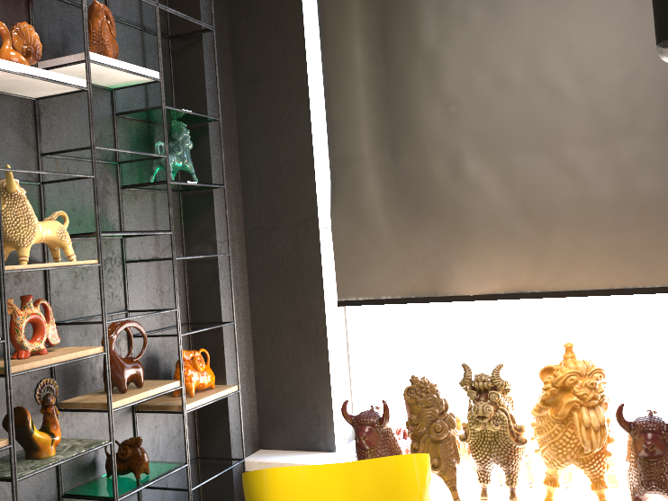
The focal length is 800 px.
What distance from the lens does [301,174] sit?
4.12 m

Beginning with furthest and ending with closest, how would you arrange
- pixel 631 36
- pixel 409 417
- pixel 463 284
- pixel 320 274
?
pixel 320 274
pixel 463 284
pixel 631 36
pixel 409 417

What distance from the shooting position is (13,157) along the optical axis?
2970 mm

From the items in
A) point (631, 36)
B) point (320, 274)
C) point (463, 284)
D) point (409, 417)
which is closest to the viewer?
point (409, 417)

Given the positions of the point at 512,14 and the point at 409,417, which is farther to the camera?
the point at 512,14

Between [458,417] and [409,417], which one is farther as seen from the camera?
[458,417]

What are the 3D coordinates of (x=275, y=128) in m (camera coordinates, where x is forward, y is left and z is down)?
(4.17, 0.31, -0.65)

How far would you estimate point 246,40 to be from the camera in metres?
4.21

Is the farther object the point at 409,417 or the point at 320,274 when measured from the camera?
the point at 320,274

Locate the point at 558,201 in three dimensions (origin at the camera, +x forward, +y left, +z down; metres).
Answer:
(3.64, -1.01, -0.23)

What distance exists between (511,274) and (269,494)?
1.66 m

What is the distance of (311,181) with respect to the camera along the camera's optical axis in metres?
4.10

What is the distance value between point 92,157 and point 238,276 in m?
1.33

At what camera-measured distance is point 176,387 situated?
3429 millimetres

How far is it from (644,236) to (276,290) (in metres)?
1.80

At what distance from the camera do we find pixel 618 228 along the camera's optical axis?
3552 mm

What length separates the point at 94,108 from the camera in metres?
3.44

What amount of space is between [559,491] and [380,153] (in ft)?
5.72

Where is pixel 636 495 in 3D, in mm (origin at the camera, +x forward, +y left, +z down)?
(2981, -1099, 888)

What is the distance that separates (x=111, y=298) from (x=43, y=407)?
2.35 feet

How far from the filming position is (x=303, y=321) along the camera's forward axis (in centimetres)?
414

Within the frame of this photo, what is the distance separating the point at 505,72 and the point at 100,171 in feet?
6.24

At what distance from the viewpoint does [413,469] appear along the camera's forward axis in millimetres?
2711
